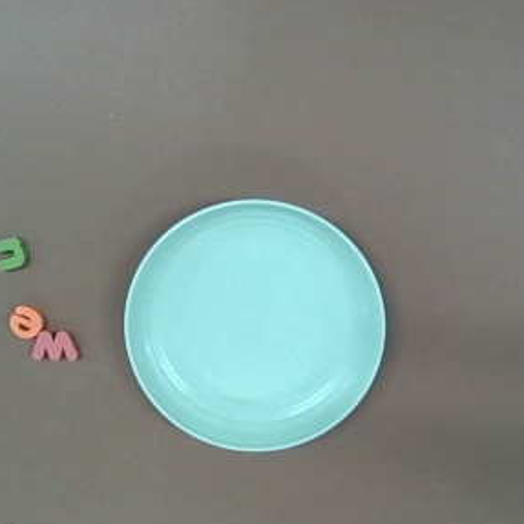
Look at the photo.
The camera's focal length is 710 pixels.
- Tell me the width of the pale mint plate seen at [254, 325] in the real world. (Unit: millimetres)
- about 198 mm
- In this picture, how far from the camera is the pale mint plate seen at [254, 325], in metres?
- about 0.561 m
